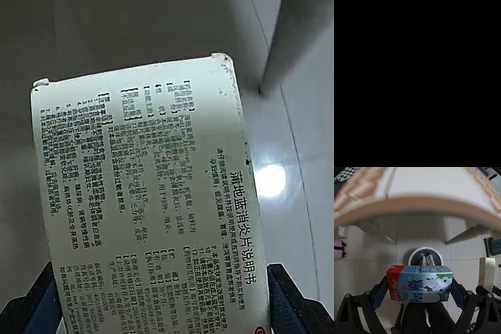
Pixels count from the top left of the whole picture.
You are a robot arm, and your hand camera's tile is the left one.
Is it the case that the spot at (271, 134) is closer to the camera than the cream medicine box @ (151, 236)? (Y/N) N.
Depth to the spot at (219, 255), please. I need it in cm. Approx. 10.7 cm.
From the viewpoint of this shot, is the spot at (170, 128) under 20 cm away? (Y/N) Y.
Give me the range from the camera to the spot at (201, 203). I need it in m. Approx. 0.108 m.
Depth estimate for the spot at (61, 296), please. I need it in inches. Approx. 4.1 in.
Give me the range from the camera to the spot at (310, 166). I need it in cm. Approx. 75.0 cm.
